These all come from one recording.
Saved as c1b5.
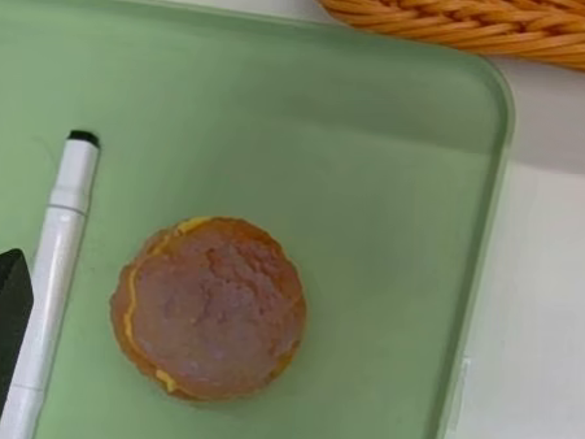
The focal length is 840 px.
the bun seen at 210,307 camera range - 309 mm
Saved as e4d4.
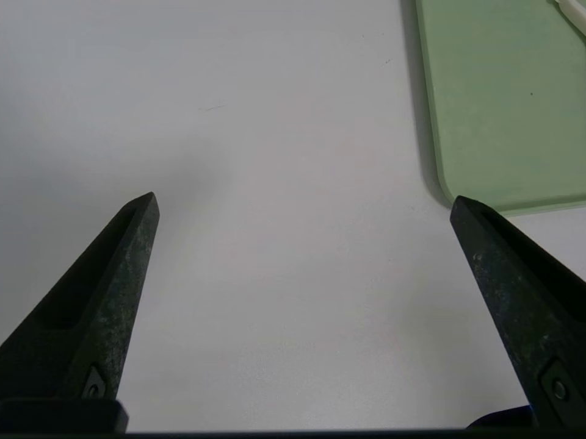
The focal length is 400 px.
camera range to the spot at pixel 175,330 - 244 mm
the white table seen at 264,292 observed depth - 256 mm
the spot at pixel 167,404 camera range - 241 mm
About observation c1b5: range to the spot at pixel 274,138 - 386 mm
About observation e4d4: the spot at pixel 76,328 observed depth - 71 mm
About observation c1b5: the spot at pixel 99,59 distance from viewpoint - 414 mm
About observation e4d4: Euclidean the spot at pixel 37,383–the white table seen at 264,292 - 198 mm
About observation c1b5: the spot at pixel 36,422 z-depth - 362 mm
